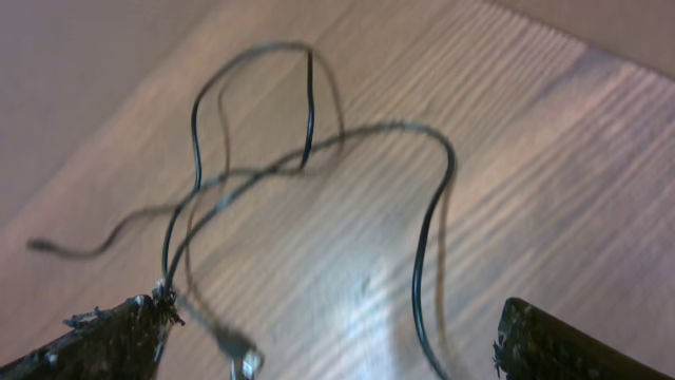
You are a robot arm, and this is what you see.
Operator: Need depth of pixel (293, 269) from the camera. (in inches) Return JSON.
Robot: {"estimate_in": 11.2}
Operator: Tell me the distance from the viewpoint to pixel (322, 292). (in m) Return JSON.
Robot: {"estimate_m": 0.270}
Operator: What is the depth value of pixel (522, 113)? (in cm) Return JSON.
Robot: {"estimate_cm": 26.4}
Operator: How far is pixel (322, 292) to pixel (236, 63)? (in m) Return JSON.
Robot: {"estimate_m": 0.268}
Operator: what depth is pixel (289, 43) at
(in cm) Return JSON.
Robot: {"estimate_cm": 36.7}
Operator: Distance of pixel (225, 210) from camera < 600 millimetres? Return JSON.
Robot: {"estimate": true}
